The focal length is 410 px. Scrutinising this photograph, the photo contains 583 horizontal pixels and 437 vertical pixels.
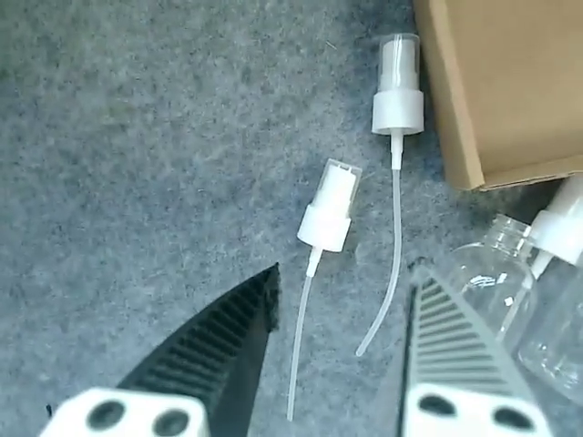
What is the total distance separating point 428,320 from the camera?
101mm

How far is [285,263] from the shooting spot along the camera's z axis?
0.706ft

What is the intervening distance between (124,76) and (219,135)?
0.193 ft

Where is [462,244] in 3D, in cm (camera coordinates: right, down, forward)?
(8.3, 1.3, 20.0)

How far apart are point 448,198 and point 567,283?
6.9 cm

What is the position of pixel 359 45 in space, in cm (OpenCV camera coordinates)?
(3.2, -8.1, 19.4)

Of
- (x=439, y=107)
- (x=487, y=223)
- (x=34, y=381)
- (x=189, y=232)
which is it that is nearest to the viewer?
(x=439, y=107)

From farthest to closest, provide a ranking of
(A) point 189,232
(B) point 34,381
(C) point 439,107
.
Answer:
(B) point 34,381
(A) point 189,232
(C) point 439,107

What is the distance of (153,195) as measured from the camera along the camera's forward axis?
0.724ft

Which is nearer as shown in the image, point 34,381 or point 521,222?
point 521,222

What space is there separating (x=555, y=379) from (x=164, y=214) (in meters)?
0.216

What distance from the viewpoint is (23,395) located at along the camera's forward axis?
0.835ft

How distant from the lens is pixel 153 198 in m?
0.221

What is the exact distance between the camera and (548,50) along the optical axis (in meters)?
0.181

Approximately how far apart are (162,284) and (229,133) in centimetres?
9.1

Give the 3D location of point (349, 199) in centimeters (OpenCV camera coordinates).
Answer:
(2.7, -0.8, 19.2)

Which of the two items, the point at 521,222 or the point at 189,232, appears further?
the point at 189,232

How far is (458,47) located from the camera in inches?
7.33

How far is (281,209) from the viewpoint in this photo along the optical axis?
0.211 meters

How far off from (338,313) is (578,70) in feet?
0.516

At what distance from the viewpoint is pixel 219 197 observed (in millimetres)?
215

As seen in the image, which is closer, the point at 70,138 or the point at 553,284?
the point at 553,284

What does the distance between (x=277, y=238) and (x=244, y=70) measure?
85 mm
